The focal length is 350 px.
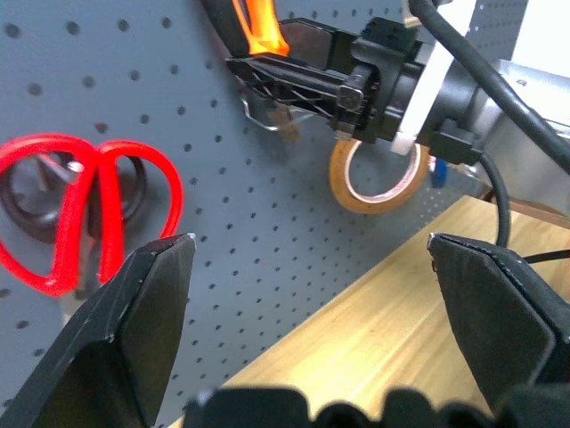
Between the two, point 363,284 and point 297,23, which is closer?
point 297,23

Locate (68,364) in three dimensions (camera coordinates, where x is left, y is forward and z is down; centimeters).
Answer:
(3.5, 5.6, 2.4)

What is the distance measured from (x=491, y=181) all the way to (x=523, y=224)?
461 mm

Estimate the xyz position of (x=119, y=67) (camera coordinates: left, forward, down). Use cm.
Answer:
(9.5, 19.9, -8.6)

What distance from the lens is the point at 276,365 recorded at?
366mm

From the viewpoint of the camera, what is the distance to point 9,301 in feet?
0.671

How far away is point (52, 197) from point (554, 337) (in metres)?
0.218

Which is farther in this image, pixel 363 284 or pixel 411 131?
pixel 363 284

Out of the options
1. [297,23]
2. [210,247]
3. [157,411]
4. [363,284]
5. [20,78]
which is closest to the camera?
[157,411]

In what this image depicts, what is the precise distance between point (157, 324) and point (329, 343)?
1.134 feet

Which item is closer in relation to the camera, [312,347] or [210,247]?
[210,247]

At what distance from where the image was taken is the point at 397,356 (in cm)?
37.8

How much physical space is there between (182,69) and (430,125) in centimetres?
15.4

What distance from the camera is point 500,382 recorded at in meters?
0.074

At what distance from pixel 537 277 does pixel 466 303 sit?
19 millimetres

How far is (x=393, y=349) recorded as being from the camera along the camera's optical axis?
38.4 cm

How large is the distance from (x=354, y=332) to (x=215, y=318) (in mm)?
171

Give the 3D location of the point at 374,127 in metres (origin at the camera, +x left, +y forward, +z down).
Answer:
(-0.049, 0.192, -0.049)

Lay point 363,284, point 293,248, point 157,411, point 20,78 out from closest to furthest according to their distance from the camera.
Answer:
point 157,411, point 20,78, point 293,248, point 363,284

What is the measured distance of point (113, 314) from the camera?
6.4cm

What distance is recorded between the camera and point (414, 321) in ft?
1.358

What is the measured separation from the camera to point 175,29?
211mm

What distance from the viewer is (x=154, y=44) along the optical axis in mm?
207
